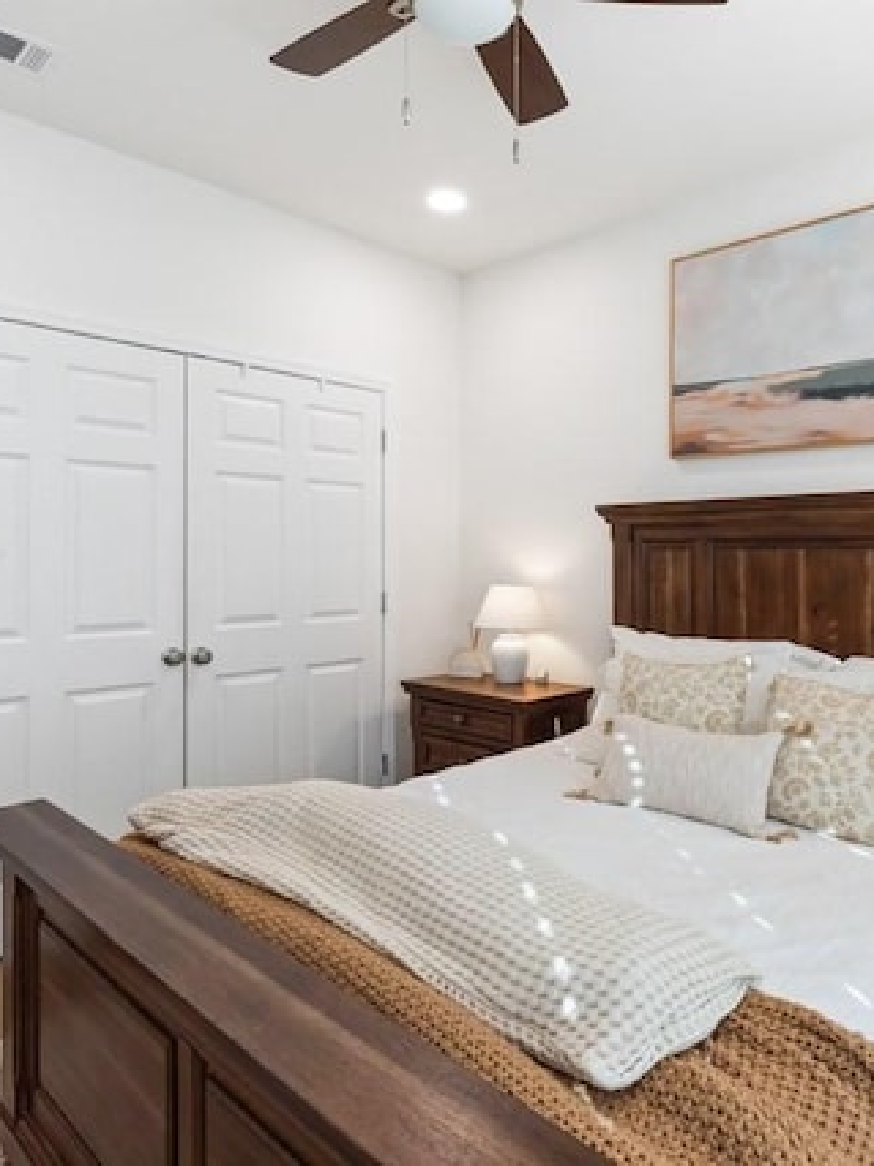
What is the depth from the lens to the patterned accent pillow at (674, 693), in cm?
251.8
